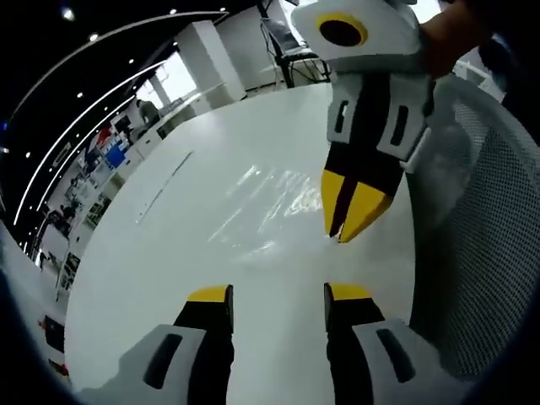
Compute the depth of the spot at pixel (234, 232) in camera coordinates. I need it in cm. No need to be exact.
26 cm.
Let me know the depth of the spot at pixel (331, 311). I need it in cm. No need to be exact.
8 cm.
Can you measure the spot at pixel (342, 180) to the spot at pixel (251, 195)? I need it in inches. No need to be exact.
8 in.
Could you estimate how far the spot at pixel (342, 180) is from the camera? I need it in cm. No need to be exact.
12 cm.
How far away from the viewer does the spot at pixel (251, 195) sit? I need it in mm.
297 mm.
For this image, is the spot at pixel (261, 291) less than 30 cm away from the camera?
Yep.
